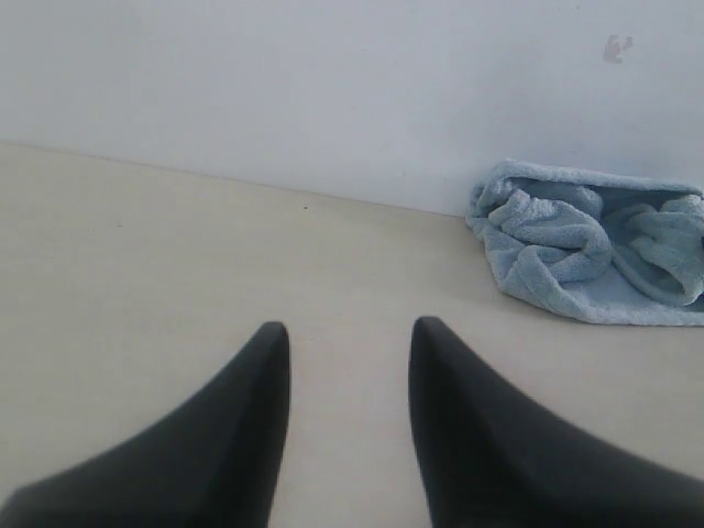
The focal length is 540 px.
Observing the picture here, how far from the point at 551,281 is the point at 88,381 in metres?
0.39

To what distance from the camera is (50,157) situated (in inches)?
25.55

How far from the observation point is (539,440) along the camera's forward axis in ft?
0.23

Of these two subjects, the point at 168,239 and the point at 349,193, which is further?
the point at 349,193

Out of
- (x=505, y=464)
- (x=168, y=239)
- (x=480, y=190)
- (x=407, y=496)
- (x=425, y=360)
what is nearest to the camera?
(x=505, y=464)

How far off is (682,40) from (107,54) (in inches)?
25.01

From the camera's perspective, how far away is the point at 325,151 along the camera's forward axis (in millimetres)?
671

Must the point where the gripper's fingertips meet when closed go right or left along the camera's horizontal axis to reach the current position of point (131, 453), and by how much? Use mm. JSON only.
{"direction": "left", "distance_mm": 28}

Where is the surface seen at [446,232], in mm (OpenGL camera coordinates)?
(117, 8, -655)

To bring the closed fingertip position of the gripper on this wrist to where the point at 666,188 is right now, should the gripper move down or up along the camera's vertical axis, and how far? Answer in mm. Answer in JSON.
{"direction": "up", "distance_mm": 83}

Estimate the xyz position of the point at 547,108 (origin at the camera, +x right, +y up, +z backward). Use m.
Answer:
(0.231, 0.153, -0.636)

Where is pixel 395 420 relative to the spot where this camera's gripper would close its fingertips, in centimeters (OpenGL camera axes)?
(2.9, -9.1, -24.9)

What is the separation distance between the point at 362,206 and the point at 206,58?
25.1 cm

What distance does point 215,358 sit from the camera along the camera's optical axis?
15.49 inches

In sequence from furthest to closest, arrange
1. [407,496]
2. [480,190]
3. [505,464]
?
[480,190], [407,496], [505,464]

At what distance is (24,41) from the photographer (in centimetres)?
61.1

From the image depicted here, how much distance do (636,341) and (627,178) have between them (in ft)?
0.54

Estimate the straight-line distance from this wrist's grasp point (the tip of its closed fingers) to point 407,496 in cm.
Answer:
23.3

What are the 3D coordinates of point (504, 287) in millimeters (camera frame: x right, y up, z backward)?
(153, -48, -537)

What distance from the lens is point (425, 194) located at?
0.70 m

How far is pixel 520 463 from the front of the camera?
0.06 metres

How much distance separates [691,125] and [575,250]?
25.0cm

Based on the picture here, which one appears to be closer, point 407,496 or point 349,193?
point 407,496

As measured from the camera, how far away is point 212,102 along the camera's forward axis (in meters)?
0.64

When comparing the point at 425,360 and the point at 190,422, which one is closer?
the point at 190,422

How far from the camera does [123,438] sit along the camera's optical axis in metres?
0.32

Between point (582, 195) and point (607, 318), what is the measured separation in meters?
0.13
